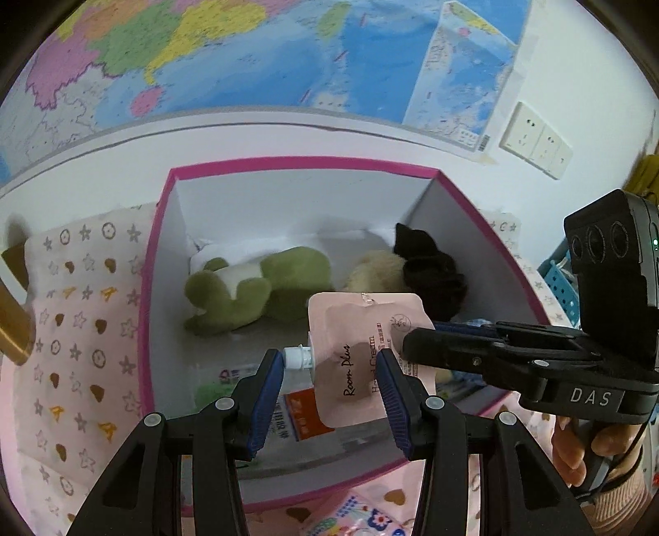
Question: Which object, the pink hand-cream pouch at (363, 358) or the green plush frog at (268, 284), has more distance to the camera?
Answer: The green plush frog.

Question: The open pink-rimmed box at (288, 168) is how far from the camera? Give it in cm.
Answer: About 21.1 cm.

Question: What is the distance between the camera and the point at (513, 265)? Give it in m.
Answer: About 0.197 m.

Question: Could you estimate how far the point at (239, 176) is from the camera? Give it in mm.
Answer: About 200 mm.

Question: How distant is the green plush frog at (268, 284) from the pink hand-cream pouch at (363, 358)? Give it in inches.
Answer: About 3.5 in.

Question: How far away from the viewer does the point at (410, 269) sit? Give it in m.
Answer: About 0.222 m.

